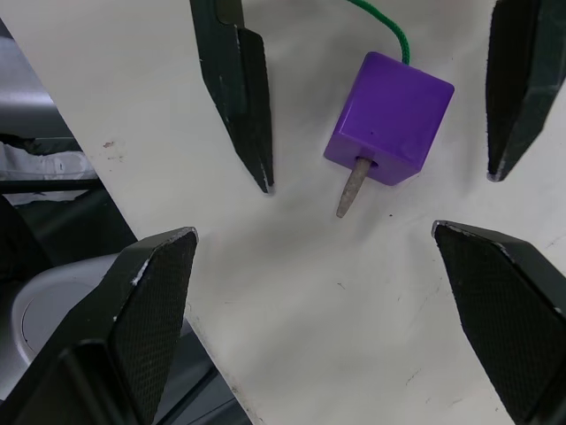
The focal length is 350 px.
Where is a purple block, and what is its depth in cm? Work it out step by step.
Location: (395, 106)
Edge pixels: (373, 160), (412, 68)
Size in pixels = √((412 - 373)² + (160 - 68)²) = 100 px
Actual size ≈ 3.1 cm
Distance = focal length · actual size / size in pixels = 350 · 3.1 / 100 = 10.8 cm
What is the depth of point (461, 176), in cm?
12.8
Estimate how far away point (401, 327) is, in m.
0.122
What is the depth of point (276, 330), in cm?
12.2
